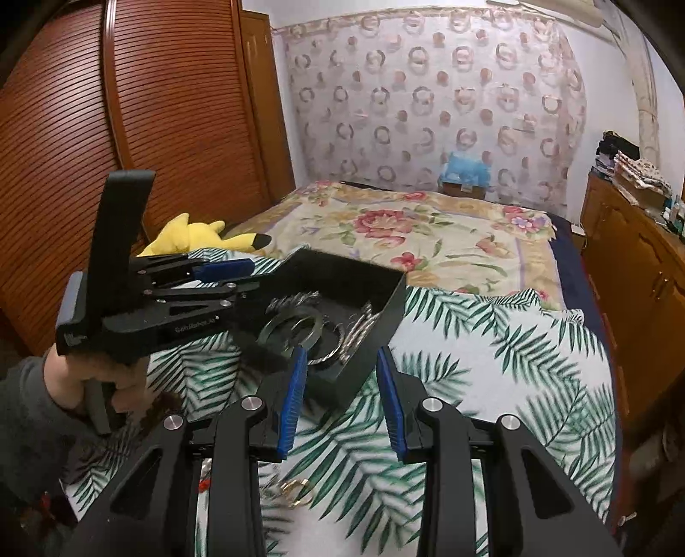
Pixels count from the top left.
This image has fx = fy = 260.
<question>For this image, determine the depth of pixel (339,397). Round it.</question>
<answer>7 inches</answer>
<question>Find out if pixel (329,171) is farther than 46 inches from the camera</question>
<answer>yes</answer>
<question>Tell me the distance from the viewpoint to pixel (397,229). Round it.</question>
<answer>41 inches</answer>
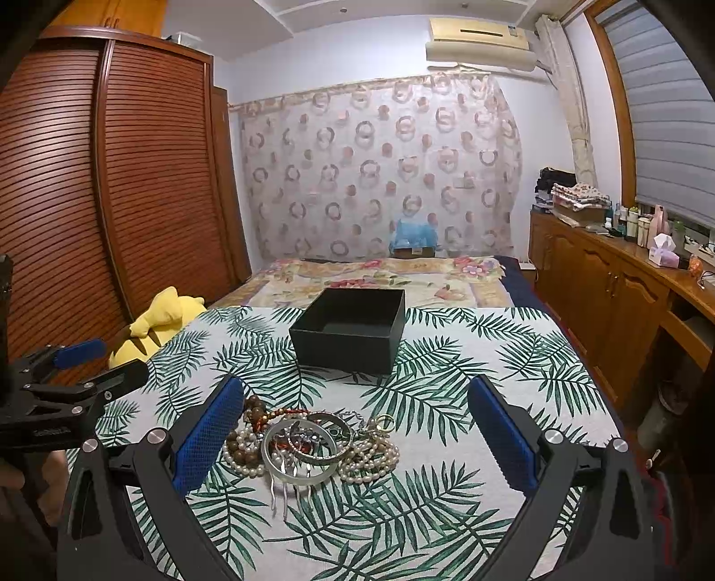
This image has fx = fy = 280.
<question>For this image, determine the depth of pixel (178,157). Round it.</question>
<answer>38 inches</answer>
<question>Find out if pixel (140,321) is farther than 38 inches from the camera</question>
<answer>no</answer>
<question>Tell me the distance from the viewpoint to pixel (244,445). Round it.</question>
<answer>9 inches</answer>
